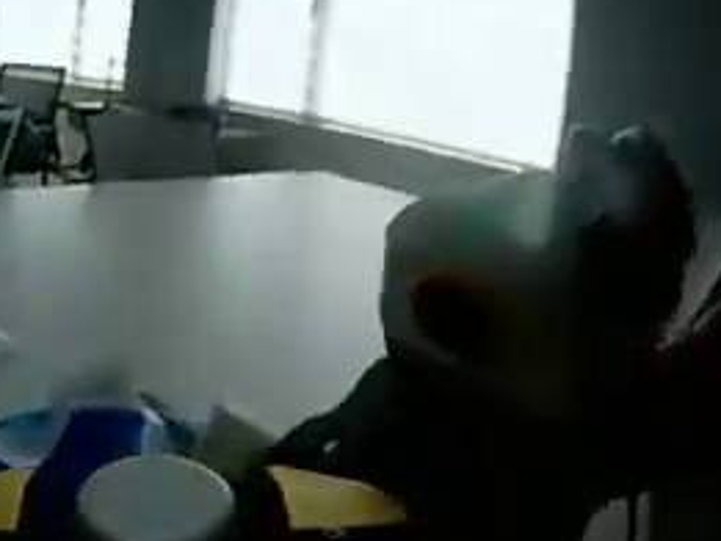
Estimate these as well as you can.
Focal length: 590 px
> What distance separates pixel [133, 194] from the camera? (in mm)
Approx. 1002 mm
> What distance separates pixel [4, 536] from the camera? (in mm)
Approx. 71 mm
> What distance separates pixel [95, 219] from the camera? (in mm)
Approx. 834 mm
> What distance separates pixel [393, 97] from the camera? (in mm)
Approx. 2417 mm
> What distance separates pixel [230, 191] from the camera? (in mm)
Approx. 1148 mm
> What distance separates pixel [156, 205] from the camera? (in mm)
Approx. 954 mm
